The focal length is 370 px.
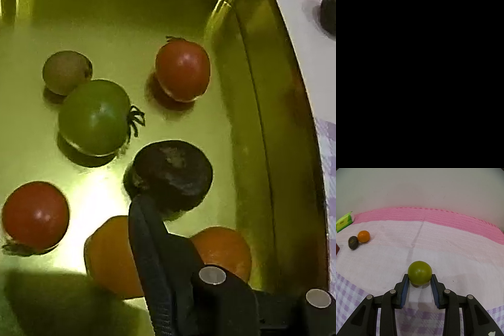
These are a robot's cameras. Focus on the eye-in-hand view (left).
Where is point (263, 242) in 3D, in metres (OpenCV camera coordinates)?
(0.054, 0.042, 0.201)

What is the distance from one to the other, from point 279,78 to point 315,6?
0.137 meters

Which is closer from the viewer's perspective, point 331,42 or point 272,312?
point 272,312

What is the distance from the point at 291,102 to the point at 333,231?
88 mm

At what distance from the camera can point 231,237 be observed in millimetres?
170

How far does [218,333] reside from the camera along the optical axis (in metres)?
0.069

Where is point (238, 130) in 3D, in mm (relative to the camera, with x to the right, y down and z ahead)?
(42, -21, 218)

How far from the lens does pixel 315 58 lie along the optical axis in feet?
0.856

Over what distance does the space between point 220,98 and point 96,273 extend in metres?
0.125

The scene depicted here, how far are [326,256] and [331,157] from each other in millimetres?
97

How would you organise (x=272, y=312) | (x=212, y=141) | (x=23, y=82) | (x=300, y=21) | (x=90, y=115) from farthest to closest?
(x=300, y=21), (x=212, y=141), (x=23, y=82), (x=90, y=115), (x=272, y=312)

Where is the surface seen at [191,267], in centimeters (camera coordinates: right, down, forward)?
(0.7, 2.5, 9.0)

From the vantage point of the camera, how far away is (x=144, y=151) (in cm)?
17.7

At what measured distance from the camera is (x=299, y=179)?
0.183 meters

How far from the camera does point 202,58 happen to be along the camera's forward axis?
19.2 cm

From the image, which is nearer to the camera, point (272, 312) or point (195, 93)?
point (272, 312)

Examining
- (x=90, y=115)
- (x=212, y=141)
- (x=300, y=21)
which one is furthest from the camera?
(x=300, y=21)

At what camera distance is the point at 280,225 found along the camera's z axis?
19.8cm

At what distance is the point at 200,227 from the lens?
0.636 feet

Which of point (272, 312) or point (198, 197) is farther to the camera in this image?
point (198, 197)

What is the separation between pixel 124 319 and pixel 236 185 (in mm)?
92

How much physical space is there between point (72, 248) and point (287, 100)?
0.133 meters

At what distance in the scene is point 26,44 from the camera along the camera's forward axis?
0.196 metres
